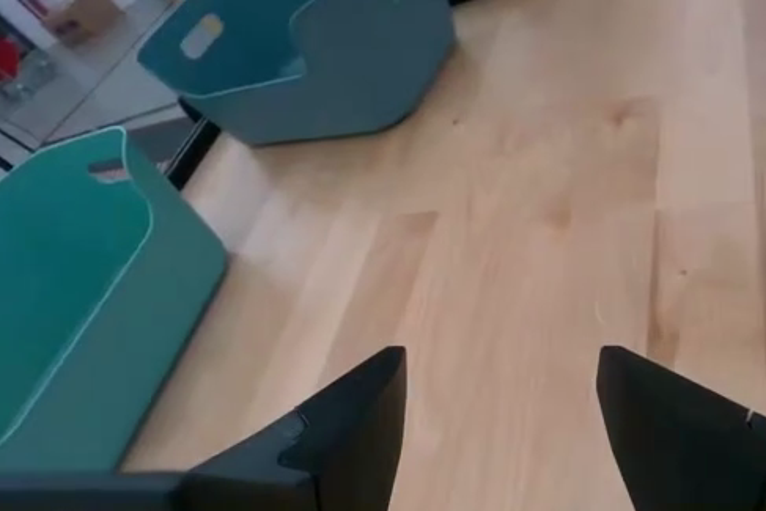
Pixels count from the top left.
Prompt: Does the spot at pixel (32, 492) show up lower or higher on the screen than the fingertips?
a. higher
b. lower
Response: b. lower

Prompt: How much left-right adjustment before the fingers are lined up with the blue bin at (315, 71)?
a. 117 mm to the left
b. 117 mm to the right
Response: a. 117 mm to the left

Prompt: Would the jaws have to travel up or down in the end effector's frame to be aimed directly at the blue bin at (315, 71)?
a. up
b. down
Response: a. up

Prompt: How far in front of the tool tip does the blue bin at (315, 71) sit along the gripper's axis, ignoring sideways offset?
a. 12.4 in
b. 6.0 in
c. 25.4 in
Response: a. 12.4 in

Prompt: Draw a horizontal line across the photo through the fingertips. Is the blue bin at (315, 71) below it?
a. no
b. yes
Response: a. no

